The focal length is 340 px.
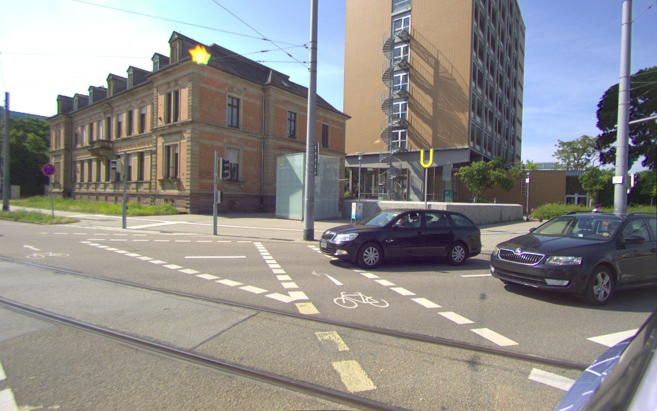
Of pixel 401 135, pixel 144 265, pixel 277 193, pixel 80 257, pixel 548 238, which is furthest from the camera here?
pixel 401 135

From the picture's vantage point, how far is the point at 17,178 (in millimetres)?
50977

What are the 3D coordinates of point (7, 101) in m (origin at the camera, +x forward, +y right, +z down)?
(21.37, -19.92, -6.04)

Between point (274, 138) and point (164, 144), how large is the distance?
356 inches

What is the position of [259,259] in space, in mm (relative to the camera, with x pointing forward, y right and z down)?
(8871, -1676, 1444)

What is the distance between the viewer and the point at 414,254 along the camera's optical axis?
27.4 ft

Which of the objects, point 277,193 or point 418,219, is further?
point 277,193

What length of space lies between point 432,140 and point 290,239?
33295 mm

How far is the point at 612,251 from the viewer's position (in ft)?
17.8

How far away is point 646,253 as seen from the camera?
5.65 meters

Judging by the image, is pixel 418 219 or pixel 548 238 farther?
pixel 418 219

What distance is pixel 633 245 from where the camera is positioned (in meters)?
5.64

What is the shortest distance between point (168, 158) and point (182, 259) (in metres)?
21.8

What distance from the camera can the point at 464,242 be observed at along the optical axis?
8919mm

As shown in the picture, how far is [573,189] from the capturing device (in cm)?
4275

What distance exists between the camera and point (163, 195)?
27194 millimetres

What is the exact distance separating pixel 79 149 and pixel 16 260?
41.4 m

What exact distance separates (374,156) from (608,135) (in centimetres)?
3680

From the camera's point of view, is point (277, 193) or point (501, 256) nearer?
point (501, 256)

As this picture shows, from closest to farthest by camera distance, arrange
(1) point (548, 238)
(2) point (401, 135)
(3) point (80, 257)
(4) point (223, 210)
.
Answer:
1. (1) point (548, 238)
2. (3) point (80, 257)
3. (4) point (223, 210)
4. (2) point (401, 135)

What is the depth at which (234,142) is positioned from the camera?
27.9 meters

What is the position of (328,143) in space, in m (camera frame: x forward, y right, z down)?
(38.06, 0.49, -6.23)

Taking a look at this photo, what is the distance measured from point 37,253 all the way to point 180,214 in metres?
16.2
